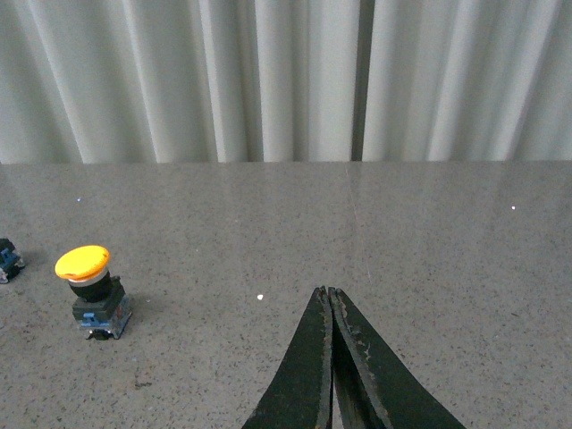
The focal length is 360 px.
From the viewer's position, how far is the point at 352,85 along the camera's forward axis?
581 mm

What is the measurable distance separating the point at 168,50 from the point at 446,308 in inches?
22.06

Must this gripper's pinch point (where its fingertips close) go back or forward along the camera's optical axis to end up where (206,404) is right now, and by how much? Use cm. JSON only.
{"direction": "forward", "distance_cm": 15.7}

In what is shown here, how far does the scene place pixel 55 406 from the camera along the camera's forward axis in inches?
10.15

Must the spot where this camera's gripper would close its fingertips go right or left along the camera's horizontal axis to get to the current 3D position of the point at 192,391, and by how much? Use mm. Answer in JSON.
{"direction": "left", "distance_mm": 78}

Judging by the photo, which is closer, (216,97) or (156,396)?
(156,396)

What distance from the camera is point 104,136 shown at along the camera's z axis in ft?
2.166

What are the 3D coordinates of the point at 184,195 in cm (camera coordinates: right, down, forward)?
(-15.4, -3.6, 54.0)

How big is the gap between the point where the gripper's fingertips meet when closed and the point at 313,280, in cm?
27.4

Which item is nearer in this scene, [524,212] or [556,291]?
[556,291]

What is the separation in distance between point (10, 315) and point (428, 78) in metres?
0.655

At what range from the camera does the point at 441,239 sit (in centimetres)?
43.1

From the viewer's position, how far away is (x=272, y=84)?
589mm

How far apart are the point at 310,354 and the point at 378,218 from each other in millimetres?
422

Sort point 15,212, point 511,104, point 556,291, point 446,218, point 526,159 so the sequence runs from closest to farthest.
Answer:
point 556,291 → point 446,218 → point 15,212 → point 511,104 → point 526,159

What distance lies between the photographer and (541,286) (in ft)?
1.175

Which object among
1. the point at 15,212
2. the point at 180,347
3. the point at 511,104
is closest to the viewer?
the point at 180,347

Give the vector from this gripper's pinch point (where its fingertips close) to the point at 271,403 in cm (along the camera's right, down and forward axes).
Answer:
(-1.0, 0.9, -4.1)

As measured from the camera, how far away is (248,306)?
13.42 inches

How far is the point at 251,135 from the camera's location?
66.4 centimetres

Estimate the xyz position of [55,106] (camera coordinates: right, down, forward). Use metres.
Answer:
(-0.430, -0.209, 0.657)

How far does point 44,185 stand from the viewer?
1.905ft

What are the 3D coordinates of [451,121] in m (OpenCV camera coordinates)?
(0.288, -0.169, 0.616)

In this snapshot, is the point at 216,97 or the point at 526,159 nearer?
the point at 216,97

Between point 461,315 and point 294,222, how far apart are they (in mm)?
225

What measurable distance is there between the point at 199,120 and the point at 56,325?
45.1cm

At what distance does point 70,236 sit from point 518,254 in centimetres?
54.4
